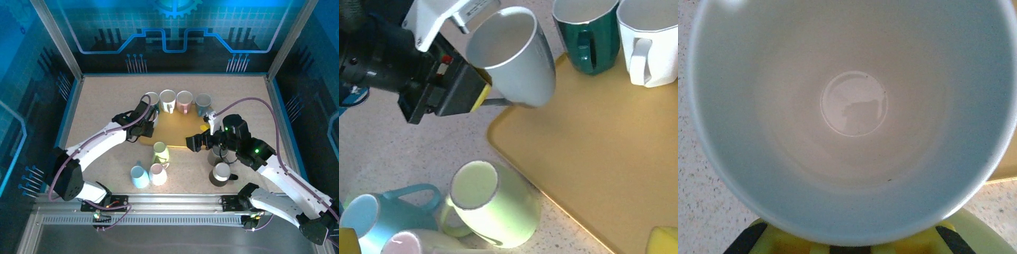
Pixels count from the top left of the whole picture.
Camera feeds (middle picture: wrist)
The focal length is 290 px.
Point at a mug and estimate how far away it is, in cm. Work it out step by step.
Position in the image: (515, 59)
Opposite edges: (492, 85), (543, 34)
Span in pixels = sqrt((543 - 492)^2 + (85 - 34)^2) = 72 px
Real span: about 7.2 cm
Distance from the camera = focal length * real span / span in pixels = 290 * 7.2 / 72 = 29.0 cm
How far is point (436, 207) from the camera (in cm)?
41.0
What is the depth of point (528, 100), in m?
0.329
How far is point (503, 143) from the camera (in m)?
0.434
